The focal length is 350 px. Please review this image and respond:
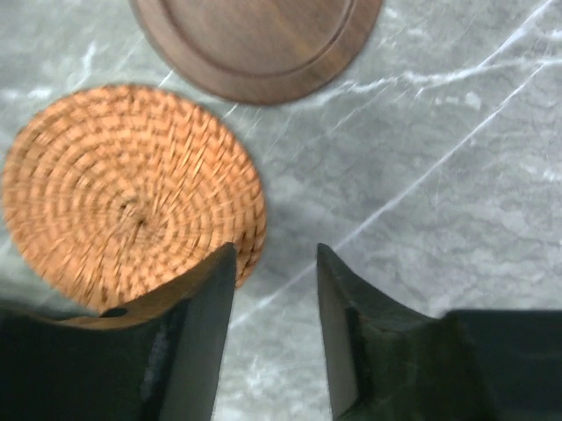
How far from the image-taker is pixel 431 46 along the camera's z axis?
0.449 feet

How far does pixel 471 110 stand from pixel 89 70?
15.6cm

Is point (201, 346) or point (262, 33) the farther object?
point (262, 33)

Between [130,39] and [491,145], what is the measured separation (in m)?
0.16

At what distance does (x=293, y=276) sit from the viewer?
17.2cm

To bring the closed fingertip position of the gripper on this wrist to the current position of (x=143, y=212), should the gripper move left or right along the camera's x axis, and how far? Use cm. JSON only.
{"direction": "left", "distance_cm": 5.8}

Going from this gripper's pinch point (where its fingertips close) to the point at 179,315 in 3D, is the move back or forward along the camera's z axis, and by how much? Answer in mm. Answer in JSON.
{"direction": "back", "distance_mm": 75}

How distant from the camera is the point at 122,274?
6.30 inches

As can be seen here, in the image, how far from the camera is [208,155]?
141 mm

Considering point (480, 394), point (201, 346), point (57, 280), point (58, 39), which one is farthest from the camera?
point (57, 280)

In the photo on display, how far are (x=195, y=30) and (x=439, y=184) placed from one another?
123mm

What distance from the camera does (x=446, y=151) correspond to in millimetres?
155

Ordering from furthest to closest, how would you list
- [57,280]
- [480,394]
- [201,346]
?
[57,280] → [201,346] → [480,394]

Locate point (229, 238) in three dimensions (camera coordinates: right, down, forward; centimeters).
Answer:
(-2.6, 1.3, 15.5)

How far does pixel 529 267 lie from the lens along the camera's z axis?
0.610ft

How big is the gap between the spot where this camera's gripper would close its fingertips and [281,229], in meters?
0.01

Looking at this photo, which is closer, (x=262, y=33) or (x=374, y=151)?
(x=262, y=33)

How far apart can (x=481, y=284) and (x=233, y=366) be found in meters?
0.14

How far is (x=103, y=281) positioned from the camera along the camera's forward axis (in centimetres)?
16.0

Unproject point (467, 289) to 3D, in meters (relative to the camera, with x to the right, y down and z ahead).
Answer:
(0.098, 0.044, 0.187)

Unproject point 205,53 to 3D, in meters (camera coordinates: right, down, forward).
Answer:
(-0.030, -0.056, 0.124)

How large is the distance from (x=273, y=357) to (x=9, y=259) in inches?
5.38

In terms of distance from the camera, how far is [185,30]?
0.395ft

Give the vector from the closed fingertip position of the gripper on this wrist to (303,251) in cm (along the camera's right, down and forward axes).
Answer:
(1.3, 0.2, 1.7)

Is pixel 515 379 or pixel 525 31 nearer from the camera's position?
pixel 515 379

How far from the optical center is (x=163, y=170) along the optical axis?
0.14 metres

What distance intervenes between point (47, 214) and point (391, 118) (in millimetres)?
151
